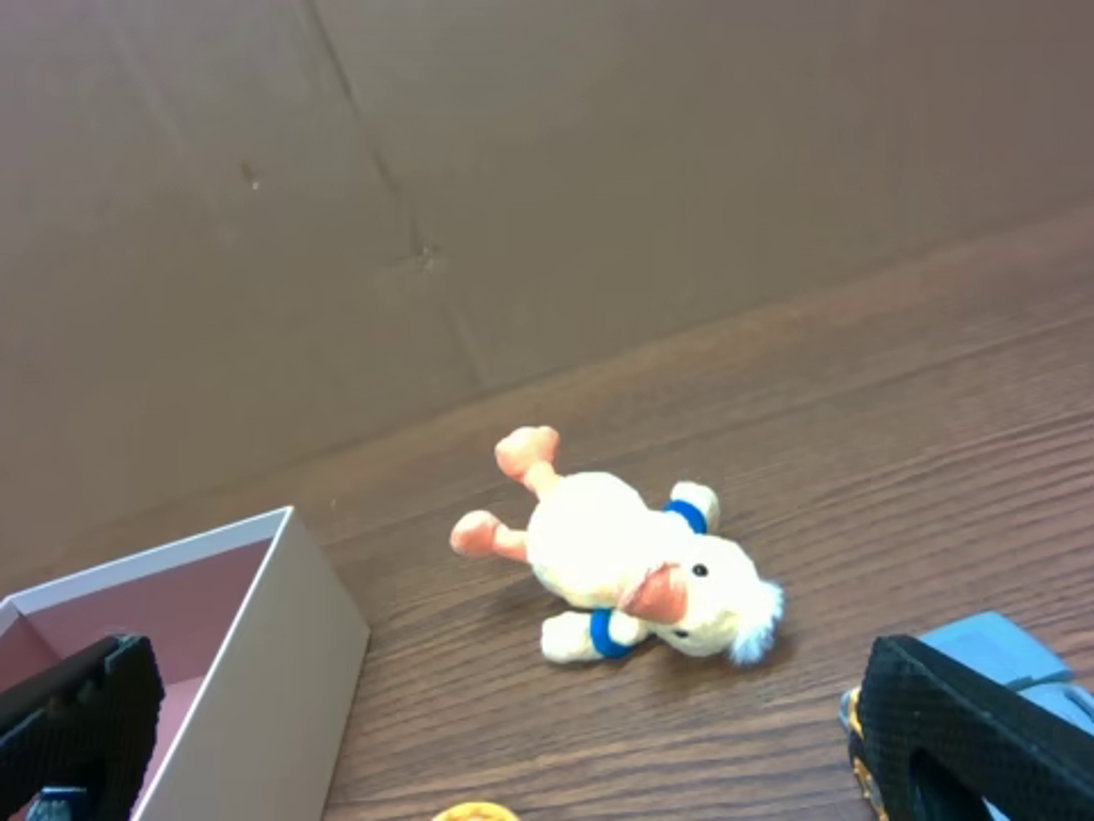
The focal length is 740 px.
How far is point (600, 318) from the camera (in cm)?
60.9
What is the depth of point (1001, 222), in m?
0.56
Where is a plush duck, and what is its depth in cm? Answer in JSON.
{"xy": [666, 582], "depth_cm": 29.9}
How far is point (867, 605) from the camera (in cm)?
31.2
